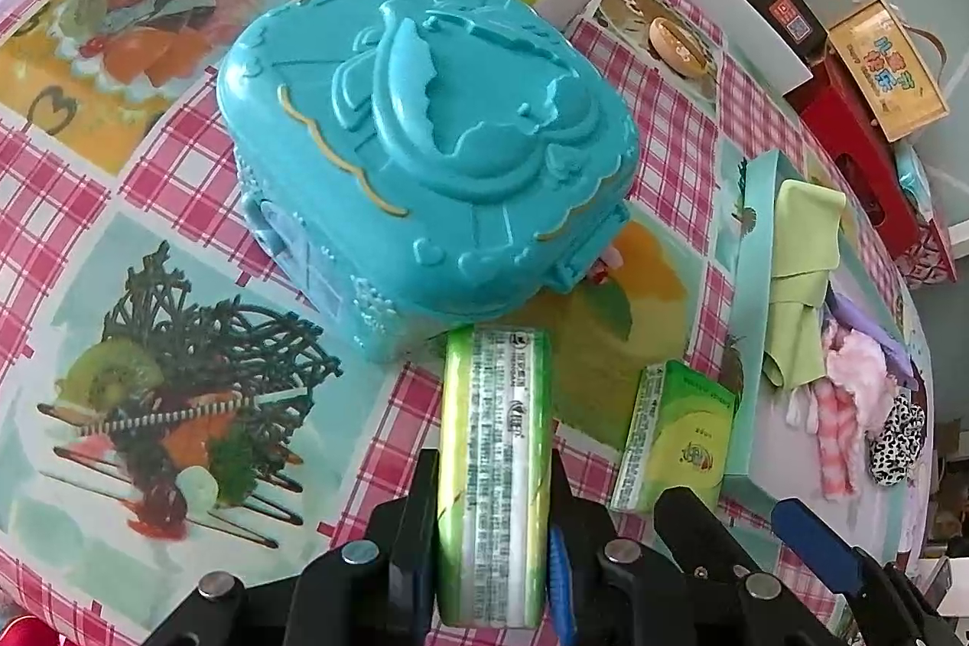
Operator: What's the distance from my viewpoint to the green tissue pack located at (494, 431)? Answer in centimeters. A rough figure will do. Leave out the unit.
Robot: 9
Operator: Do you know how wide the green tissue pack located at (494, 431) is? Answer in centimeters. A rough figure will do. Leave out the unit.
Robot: 2
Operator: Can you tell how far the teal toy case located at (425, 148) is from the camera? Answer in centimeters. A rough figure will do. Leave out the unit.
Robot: 7
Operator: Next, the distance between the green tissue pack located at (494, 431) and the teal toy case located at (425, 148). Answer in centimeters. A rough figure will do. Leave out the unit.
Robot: 5
